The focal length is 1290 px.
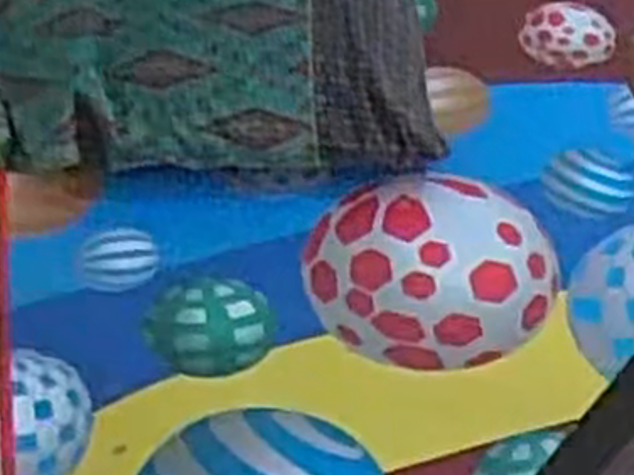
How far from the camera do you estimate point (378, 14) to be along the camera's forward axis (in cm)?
129.7

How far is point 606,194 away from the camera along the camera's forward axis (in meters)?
1.189

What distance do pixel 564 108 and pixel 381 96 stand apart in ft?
0.620

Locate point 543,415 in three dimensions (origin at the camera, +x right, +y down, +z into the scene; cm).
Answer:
(18.1, 14.2, 103.4)

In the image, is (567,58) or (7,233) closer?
(7,233)

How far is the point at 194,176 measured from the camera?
3.900 ft

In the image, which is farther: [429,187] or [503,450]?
[429,187]

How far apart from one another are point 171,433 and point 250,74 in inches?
13.02

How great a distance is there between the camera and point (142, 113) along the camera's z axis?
1.161 m

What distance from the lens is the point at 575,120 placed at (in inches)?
48.60

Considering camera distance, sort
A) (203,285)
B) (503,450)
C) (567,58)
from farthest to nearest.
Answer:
(567,58), (203,285), (503,450)

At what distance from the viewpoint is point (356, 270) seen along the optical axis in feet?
3.759

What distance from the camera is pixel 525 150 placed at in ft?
3.988

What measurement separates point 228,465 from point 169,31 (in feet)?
1.304

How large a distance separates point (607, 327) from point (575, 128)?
0.217 m

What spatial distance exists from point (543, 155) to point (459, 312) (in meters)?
0.196

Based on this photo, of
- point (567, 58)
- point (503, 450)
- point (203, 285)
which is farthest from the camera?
point (567, 58)

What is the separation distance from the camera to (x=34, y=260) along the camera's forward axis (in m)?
1.145

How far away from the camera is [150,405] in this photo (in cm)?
105.2

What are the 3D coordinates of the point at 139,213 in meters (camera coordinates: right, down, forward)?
(-0.160, -0.023, 1.176)

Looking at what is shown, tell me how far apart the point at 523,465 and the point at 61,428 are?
0.364 meters

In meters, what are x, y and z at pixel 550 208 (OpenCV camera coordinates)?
(0.216, -0.027, 1.183)

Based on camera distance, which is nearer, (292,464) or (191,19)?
(292,464)
